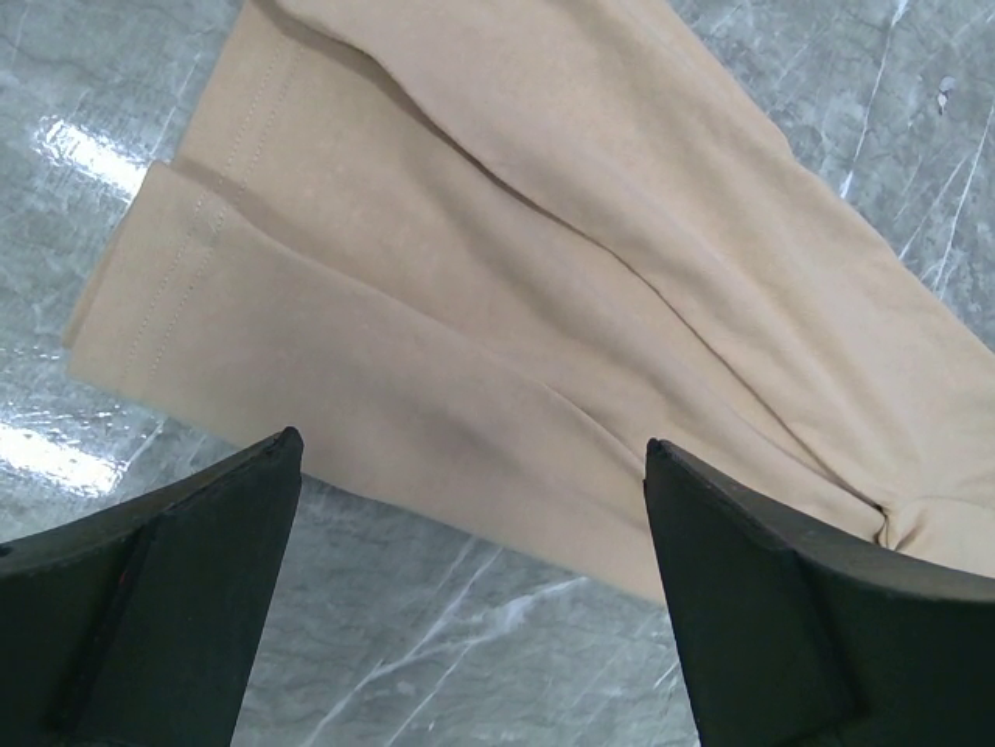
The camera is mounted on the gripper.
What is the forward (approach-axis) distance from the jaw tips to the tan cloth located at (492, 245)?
Approximately 11.3 centimetres.
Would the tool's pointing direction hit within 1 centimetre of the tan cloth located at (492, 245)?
No
